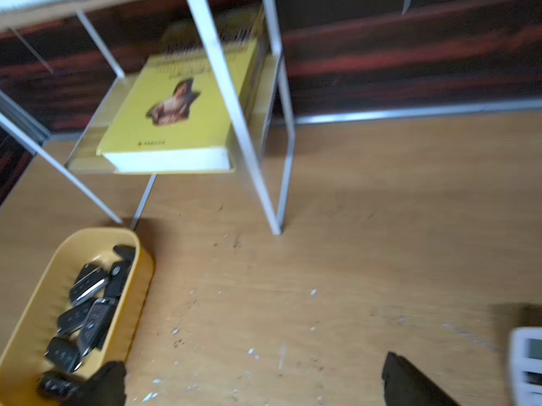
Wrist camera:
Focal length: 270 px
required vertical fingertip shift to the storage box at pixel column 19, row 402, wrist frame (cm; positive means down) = 27.4
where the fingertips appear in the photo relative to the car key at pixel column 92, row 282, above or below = below
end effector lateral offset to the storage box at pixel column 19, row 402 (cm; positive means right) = -30.2
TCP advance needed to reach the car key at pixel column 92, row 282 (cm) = 29.6
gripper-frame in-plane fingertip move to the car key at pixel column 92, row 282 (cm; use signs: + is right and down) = [-26.0, 20.3]
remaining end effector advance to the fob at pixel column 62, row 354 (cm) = 21.7
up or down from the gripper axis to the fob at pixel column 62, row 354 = down
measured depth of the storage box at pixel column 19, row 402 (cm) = 35.8
